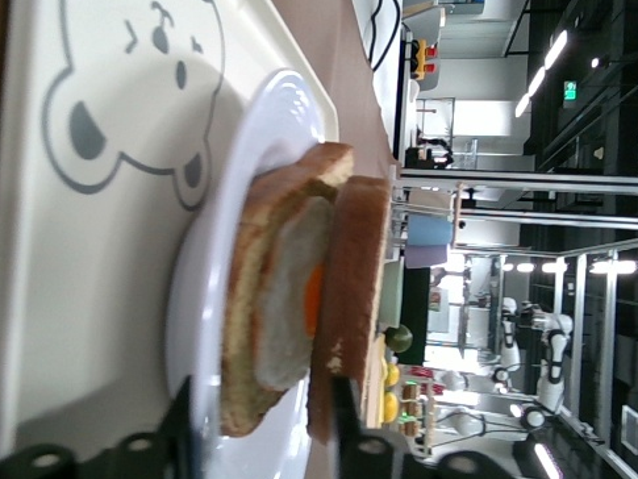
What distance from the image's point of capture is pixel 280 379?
0.634 ft

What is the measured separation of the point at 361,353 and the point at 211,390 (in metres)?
0.05

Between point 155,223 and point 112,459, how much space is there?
0.09 metres

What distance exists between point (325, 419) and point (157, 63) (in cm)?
13.7

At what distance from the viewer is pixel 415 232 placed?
126.4 cm

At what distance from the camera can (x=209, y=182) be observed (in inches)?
9.02

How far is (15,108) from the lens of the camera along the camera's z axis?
0.384 feet

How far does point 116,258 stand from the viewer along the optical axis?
16.2cm

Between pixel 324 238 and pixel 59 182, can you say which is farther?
pixel 324 238

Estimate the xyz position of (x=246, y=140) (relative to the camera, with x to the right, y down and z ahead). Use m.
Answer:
(-0.026, -0.036, 0.182)

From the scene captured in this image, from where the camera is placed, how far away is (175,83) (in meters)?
0.19

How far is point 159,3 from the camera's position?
17.6 cm

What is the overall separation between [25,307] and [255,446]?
14.4 cm

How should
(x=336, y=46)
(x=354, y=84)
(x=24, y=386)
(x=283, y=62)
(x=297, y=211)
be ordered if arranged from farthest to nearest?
(x=354, y=84), (x=336, y=46), (x=283, y=62), (x=297, y=211), (x=24, y=386)

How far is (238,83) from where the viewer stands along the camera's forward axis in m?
0.25

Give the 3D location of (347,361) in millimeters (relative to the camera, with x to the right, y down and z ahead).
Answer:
(9, 40, 171)

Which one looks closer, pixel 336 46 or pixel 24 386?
pixel 24 386

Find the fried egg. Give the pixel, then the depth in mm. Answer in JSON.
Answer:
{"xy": [303, 302], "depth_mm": 189}
